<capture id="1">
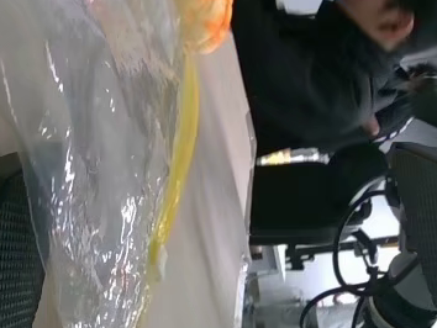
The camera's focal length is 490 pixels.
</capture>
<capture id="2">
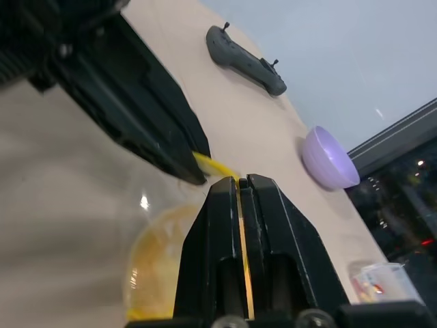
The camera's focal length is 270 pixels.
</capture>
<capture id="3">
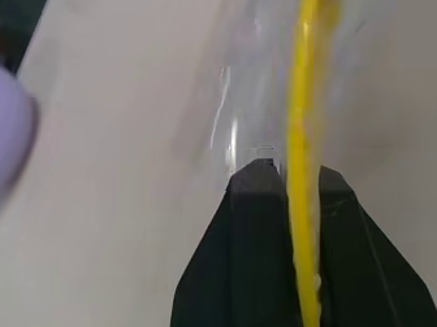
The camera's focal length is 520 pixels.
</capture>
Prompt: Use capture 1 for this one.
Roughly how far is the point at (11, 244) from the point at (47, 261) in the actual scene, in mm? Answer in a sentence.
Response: The real-world distance between the point at (11, 244) and the point at (47, 261) is approximately 17 mm.

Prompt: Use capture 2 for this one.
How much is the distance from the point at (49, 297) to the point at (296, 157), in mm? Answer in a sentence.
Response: The real-world distance between the point at (49, 297) and the point at (296, 157) is approximately 435 mm.

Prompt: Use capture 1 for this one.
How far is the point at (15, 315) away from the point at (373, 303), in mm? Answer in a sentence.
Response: The distance of the point at (15, 315) from the point at (373, 303) is about 427 mm.

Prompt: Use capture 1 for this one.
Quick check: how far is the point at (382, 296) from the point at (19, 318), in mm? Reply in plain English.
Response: Straight-line distance, the point at (382, 296) to the point at (19, 318): 415 mm.

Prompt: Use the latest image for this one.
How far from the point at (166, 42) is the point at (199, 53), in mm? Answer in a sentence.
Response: The estimated distance from the point at (166, 42) to the point at (199, 53) is 43 mm.

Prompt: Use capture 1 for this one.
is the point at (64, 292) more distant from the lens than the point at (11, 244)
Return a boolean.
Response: True

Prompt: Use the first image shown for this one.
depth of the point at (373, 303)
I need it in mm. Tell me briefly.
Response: The depth of the point at (373, 303) is 454 mm.

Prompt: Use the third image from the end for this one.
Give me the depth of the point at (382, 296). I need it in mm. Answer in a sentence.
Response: Seen from the camera, the point at (382, 296) lies at a depth of 443 mm.

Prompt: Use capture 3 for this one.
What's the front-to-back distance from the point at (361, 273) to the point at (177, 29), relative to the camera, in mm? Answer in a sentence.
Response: Relative to the camera, the point at (177, 29) is deeper than the point at (361, 273) by 230 mm.

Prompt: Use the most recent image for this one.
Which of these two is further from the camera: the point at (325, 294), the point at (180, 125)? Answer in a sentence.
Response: Of the two, the point at (325, 294) and the point at (180, 125), the farther is the point at (180, 125).

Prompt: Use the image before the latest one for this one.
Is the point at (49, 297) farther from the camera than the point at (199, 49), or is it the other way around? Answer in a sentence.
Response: Checking the point at (49, 297) against the point at (199, 49), the farther from the camera turns out to be the point at (199, 49).

